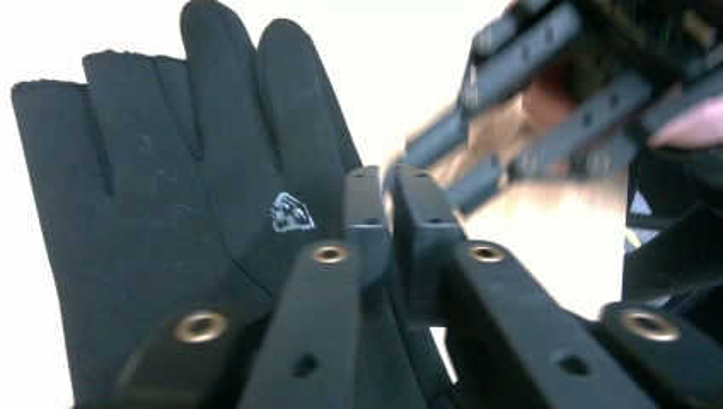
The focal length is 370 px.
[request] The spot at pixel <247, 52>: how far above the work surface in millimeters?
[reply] The spot at pixel <247, 52> is 0 mm above the work surface.
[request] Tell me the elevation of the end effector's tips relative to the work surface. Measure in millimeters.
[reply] The fingertips are 48 mm off the work surface.
